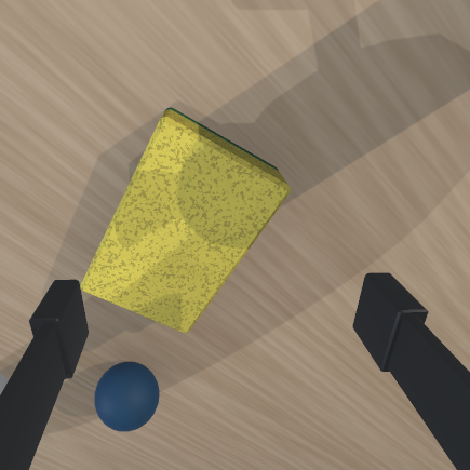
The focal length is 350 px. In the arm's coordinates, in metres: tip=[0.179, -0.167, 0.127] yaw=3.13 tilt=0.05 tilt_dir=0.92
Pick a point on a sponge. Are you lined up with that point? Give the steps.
Sponge: at (184, 223)
Where the gripper would land: (214, 227)
Offset right in the image ≈ -0.014 m
Offset up in the image ≈ 0.003 m
Image right, in the arm's axes = (cos(yaw), sin(yaw)) = (cos(3.13), sin(3.13)) = (-1.000, 0.012)
Image up, in the arm's axes = (-sin(yaw), cos(yaw)) = (-0.012, -1.000)
Move = offset right · image right + offset up · image up = -0.014 · (-1.000, 0.012) + 0.003 · (-0.012, -1.000) = (0.014, -0.003) m
Goal = tip + move = (0.179, -0.167) + (0.014, -0.003) = (0.193, -0.170) m
Distance to move = √(0.014² + (-0.003)²) = 0.014 m
Lined up (within 0.02 m)? 0.014 < 0.02, so yes
